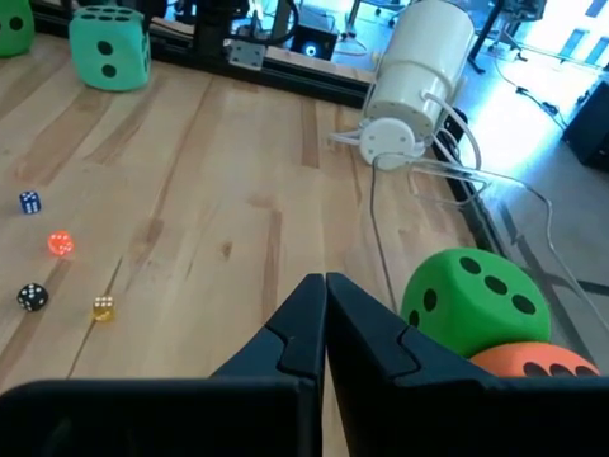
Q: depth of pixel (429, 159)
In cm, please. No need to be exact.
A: 60 centimetres
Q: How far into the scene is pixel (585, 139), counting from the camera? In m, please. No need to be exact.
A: 3.06 metres
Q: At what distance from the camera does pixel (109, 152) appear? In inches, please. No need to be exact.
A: 17 inches
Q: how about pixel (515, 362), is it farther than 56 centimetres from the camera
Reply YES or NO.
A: NO
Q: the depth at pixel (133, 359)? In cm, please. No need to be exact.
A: 28 centimetres
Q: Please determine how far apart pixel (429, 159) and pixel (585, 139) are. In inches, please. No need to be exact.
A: 124 inches
